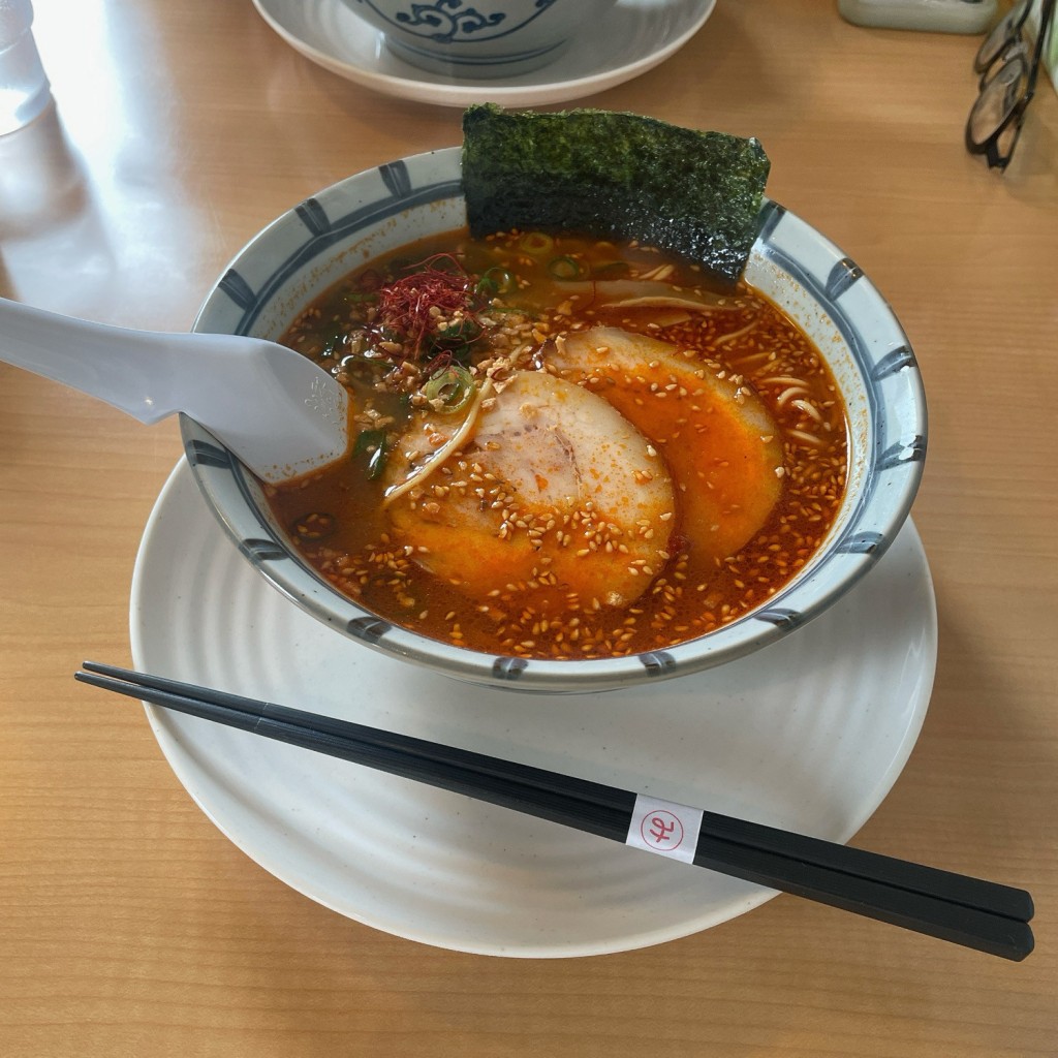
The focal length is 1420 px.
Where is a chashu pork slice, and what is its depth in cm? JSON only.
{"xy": [539, 502], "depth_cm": 39.8}
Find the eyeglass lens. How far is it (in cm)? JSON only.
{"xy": [1000, 103], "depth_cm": 53.9}
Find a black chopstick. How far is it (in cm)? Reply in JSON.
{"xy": [610, 817], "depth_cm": 33.4}
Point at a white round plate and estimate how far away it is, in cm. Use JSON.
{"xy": [493, 856], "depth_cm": 34.4}
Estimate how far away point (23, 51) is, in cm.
52.8
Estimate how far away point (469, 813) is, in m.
0.351
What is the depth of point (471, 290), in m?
0.437
